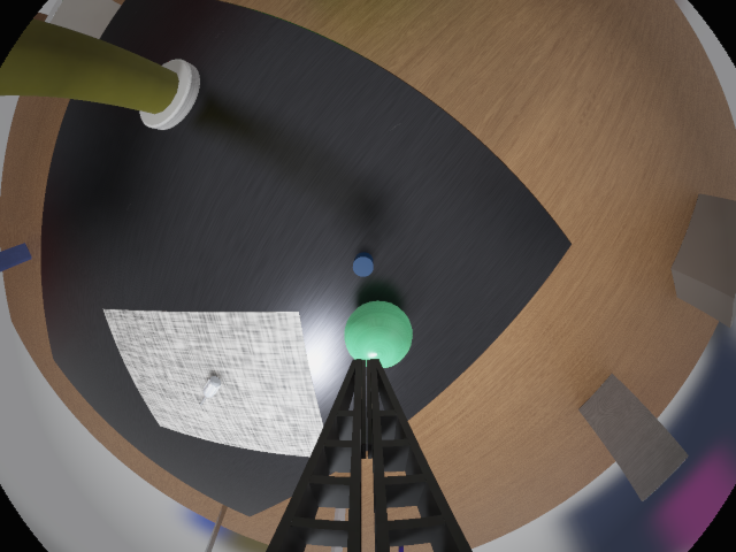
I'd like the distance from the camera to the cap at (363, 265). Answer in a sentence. The camera is 0.245 m from the cap at (363, 265).
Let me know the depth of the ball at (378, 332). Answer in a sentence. It's roughly 0.221 m from the lens.
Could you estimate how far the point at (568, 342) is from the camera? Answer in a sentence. I'd say 1.096 m.
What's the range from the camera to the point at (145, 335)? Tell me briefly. Approximately 0.305 m.
